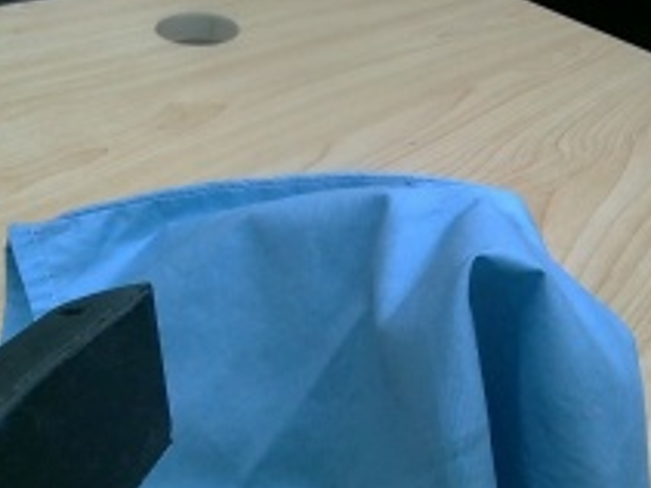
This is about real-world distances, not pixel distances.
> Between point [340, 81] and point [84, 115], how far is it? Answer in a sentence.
The 3D distance between point [84, 115] and point [340, 81] comes to 5.4 inches.
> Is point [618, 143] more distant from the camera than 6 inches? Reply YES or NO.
YES
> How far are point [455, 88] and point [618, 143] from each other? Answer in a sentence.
The vector from point [455, 88] to point [618, 143] has a length of 3.9 inches.
